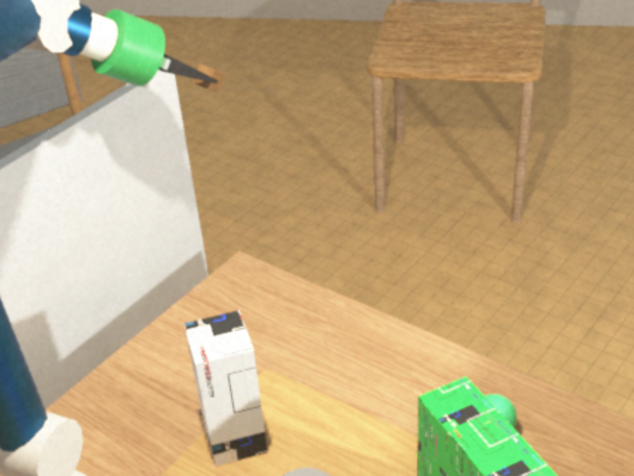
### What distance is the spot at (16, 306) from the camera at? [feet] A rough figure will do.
4 feet.

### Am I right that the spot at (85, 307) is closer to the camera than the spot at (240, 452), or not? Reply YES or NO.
NO.

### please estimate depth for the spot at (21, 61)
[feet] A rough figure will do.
7 feet.

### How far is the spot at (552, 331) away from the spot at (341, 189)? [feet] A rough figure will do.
3 feet.

